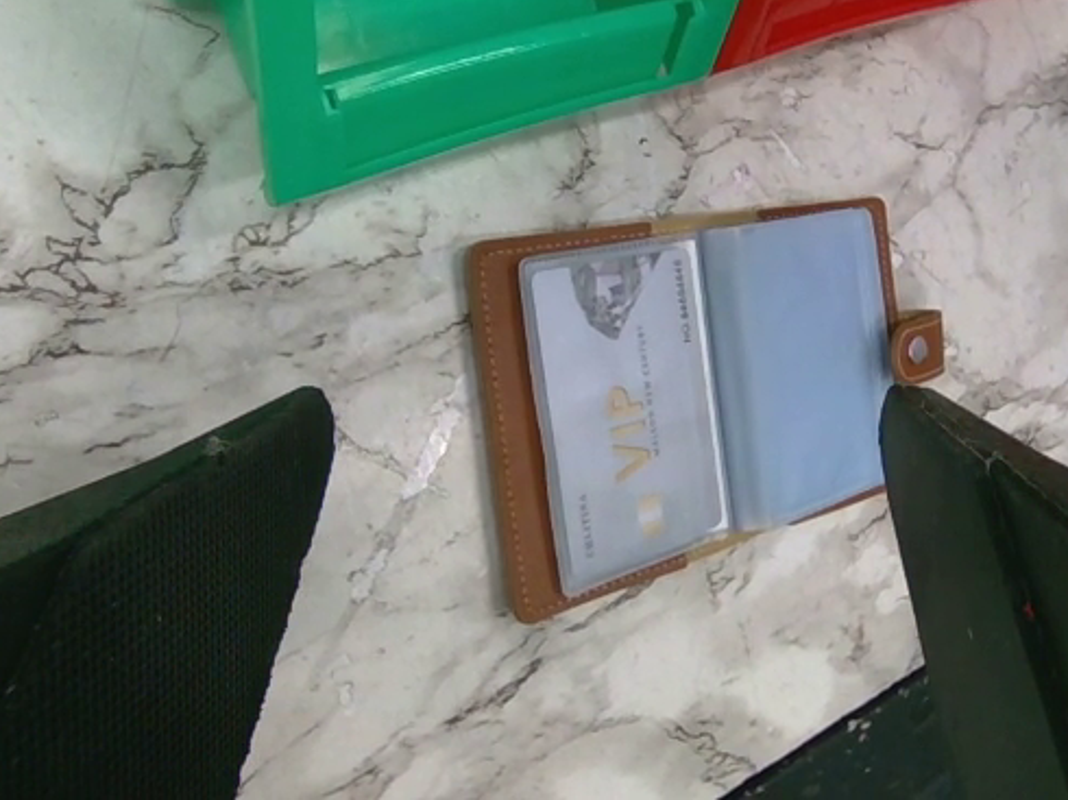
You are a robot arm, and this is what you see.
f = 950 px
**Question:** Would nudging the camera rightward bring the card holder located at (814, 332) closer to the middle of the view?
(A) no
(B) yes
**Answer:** B

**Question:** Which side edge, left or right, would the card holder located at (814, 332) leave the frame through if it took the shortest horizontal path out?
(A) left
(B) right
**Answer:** B

